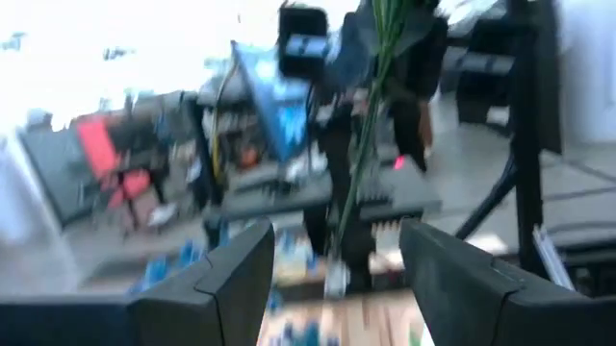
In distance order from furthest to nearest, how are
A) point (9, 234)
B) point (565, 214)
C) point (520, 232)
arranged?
1. point (9, 234)
2. point (565, 214)
3. point (520, 232)

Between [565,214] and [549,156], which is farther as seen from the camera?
[549,156]

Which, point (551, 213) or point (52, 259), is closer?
point (551, 213)

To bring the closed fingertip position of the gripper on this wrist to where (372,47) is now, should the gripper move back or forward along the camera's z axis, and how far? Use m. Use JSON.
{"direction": "forward", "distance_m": 0.099}

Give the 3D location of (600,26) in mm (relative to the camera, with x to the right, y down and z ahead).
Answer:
(2932, -1516, 3136)

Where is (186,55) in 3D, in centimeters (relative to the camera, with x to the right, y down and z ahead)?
(-164.6, -159.8, 410.1)

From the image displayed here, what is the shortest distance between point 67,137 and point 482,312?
18.346ft

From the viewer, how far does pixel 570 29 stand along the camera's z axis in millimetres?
3255

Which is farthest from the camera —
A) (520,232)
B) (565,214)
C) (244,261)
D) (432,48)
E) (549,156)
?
(549,156)

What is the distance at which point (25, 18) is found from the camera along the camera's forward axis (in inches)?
146.08

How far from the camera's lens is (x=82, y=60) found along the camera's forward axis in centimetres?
393.5

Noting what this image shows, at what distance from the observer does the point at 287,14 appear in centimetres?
23.8

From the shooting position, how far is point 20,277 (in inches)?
139.15

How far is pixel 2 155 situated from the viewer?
4.157 meters

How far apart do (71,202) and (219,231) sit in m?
4.708

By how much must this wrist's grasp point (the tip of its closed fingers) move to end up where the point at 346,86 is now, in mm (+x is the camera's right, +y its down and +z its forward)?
(17, -88, 132)

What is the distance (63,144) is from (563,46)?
21.056ft

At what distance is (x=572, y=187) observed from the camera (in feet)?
9.114

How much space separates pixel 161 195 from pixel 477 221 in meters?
4.582

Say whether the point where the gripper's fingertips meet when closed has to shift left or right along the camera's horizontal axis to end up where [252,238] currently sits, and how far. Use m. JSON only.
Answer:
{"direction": "left", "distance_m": 0.026}

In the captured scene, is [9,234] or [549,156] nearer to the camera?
[549,156]

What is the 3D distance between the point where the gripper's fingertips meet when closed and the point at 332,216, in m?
0.908

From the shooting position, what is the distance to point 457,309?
73 mm

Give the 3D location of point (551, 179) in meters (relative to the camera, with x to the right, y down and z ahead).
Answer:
(2.345, 0.033, 2.997)

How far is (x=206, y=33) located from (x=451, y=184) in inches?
140.75

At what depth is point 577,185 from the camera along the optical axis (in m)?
2.775

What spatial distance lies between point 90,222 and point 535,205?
19.504 feet
